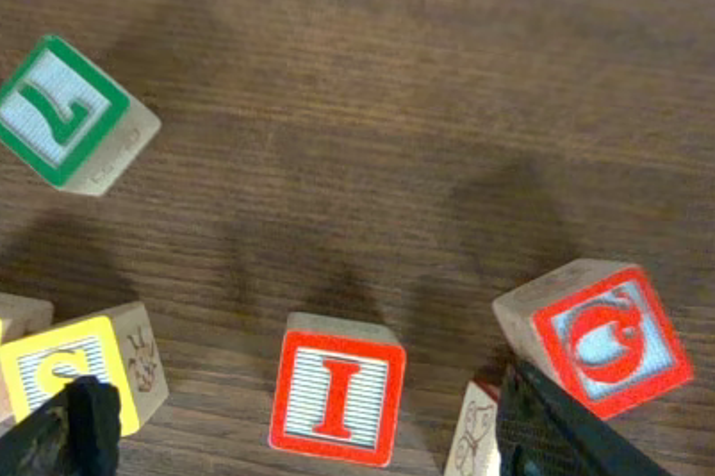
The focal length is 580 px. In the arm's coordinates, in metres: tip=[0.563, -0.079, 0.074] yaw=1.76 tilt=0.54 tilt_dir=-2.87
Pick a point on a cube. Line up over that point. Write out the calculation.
Cube: pixel (345, 353)
Going straight down, the gripper lands at: (293, 354)
Gap right in the picture ≈ 0.012 m
Gap up in the picture ≈ 0.000 m
Picture right, in the arm's axes = (cos(yaw), sin(yaw)) = (cos(1.76), sin(1.76)) = (-0.188, 0.982)
Picture up, in the arm's axes = (-sin(yaw), cos(yaw)) = (-0.982, -0.188)
Move = gap right × picture right + gap up × picture up = 0.012 × (-0.188, 0.982) + 0.000 × (-0.982, -0.188) = (-0.002, 0.012) m
Target = tip + move = (0.563, -0.079) + (-0.002, 0.012) = (0.561, -0.067) m
Distance to move = √((-0.002)² + 0.012²) = 0.012 m
Lined up to begin with (within 0.02 m)? 0.012 < 0.02, so yes
